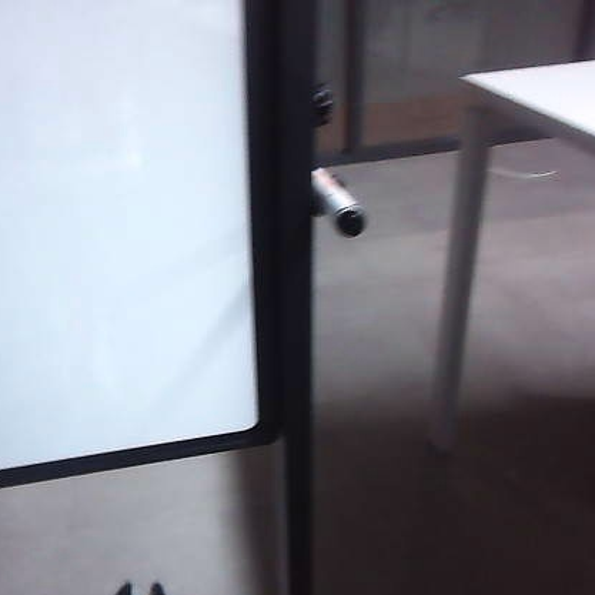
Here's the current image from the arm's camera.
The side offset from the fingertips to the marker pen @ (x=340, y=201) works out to 8.1 centimetres to the right.
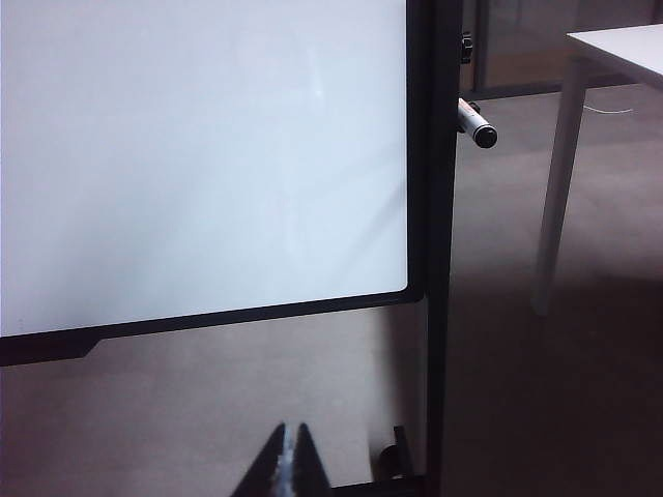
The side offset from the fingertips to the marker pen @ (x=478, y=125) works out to 10.8 centimetres to the right.
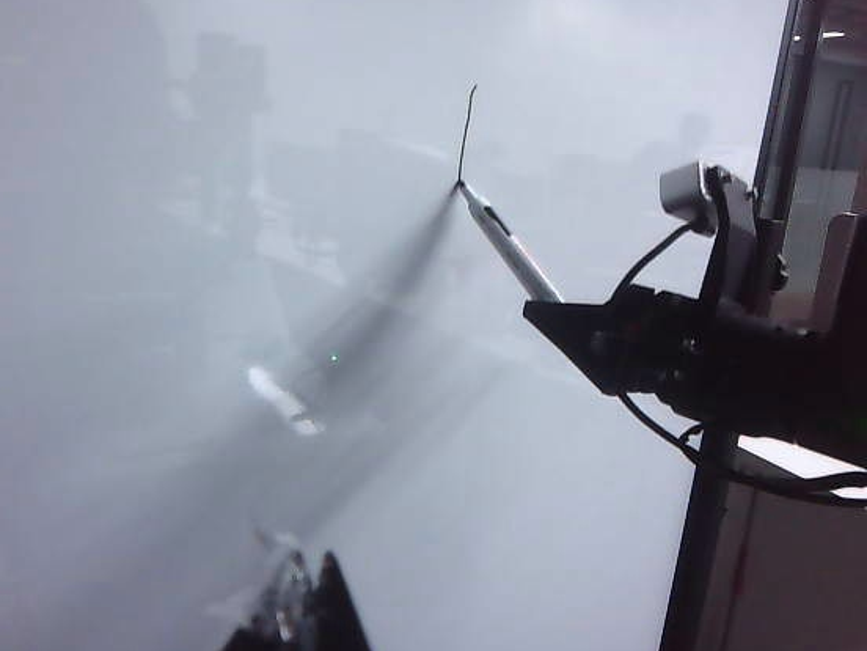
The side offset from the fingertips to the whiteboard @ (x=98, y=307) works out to 13.3 centimetres to the left.
